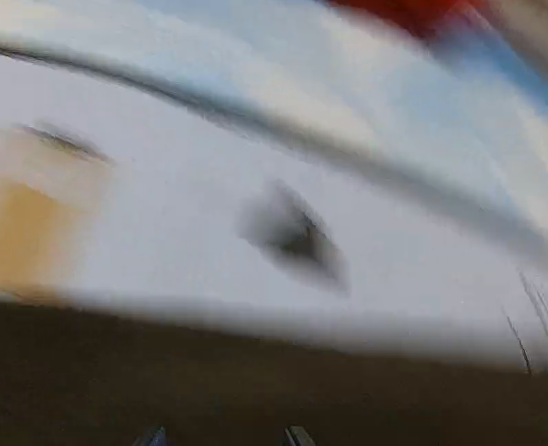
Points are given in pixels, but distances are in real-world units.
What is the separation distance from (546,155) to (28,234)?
60.1 cm

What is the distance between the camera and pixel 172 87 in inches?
14.58

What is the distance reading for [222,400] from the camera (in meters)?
0.23

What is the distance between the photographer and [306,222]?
0.34 metres

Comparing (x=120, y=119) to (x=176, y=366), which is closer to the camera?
(x=176, y=366)

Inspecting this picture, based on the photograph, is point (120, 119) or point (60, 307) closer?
point (60, 307)

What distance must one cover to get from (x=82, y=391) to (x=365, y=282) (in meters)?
0.19

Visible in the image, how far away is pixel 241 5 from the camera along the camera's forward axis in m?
0.50

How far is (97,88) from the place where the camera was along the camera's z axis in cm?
34.3

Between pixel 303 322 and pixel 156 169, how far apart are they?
0.13 meters

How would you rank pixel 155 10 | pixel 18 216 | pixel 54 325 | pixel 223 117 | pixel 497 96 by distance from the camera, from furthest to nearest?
pixel 497 96 → pixel 155 10 → pixel 223 117 → pixel 18 216 → pixel 54 325

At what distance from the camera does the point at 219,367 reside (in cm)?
24.6

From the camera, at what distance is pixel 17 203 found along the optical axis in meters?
0.26

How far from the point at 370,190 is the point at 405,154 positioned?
7.1 centimetres

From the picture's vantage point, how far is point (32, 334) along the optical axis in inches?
8.52

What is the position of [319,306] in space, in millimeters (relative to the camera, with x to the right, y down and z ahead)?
(27, 49, 302)

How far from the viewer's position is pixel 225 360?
0.25 m

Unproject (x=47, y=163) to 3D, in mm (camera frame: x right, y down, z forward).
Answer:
(-133, -39, 284)

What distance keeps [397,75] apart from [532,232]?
0.702 ft

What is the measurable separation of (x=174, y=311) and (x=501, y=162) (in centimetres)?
42.0

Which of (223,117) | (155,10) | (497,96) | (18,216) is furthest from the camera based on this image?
(497,96)

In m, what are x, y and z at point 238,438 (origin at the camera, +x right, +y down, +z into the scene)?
(-0.016, 0.100, 0.224)
